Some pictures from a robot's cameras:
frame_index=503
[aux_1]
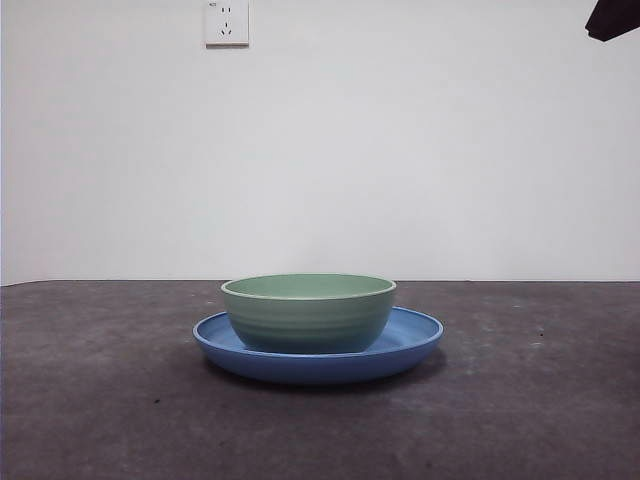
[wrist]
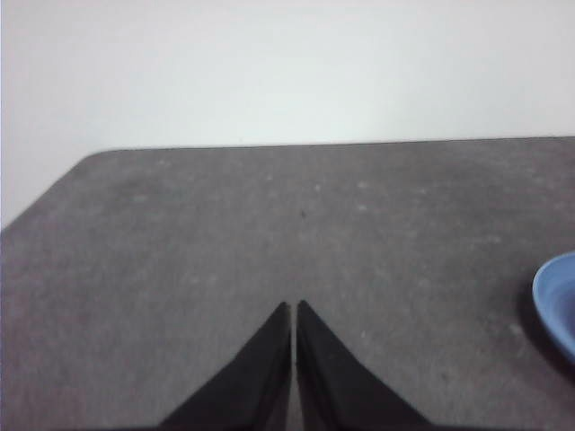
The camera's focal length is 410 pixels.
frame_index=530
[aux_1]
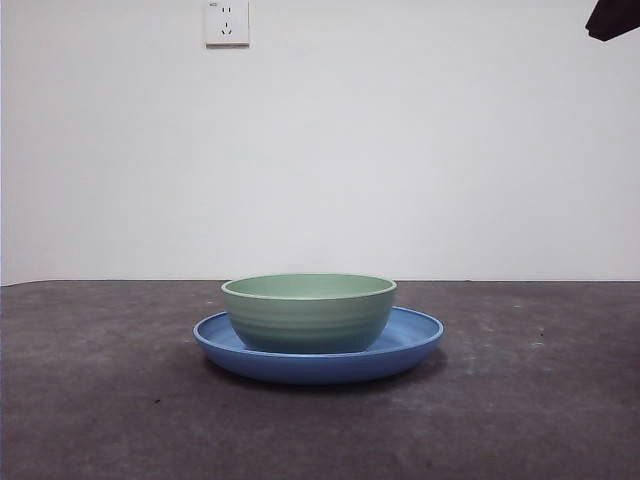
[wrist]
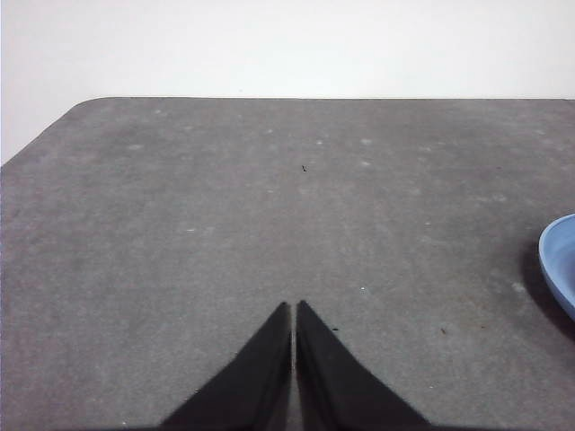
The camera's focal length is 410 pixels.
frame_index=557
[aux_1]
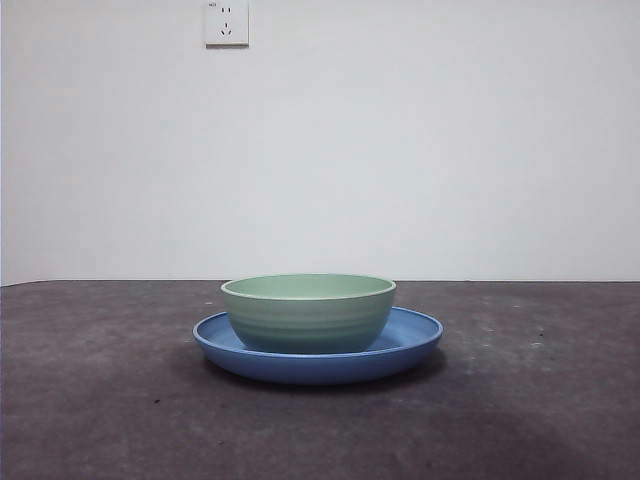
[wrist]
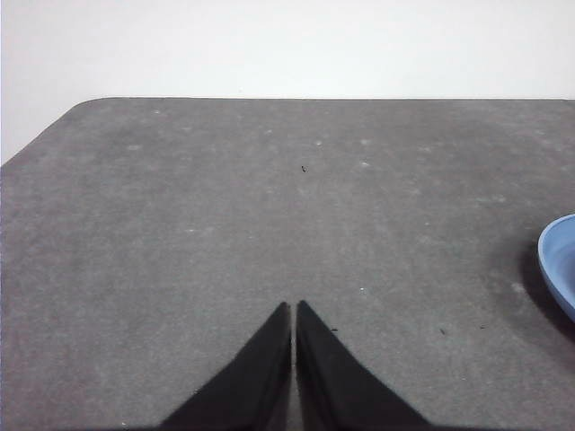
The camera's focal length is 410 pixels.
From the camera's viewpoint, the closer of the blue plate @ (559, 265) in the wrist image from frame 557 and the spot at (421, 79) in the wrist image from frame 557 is the blue plate @ (559, 265) in the wrist image from frame 557.
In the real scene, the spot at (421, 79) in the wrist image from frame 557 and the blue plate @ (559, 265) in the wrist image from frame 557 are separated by 18 inches, point to point.
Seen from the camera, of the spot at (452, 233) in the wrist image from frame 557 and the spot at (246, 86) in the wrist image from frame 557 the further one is the spot at (246, 86) in the wrist image from frame 557.
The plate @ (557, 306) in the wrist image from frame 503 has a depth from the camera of 13 inches.
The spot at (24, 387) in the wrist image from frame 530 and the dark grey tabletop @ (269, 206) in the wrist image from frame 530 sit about 10 inches from each other.
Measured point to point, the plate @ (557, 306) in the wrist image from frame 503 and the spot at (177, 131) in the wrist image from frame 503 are 24 inches apart.
